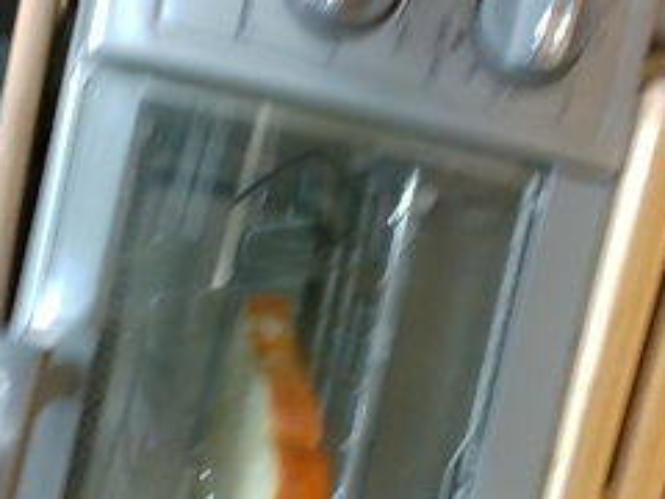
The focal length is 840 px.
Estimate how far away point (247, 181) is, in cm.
28.2
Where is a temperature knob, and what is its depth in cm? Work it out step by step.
Pixel: (530, 40)
Edges: (478, 11), (581, 16)
Size in the image = √((581 - 478)² + (16 - 11)²) = 103 px
True size ≈ 3.1 cm
Depth = focal length · true size / size in the image = 840 · 3.1 / 103 = 25.3 cm
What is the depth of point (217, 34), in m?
0.261
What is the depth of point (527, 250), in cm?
28.5
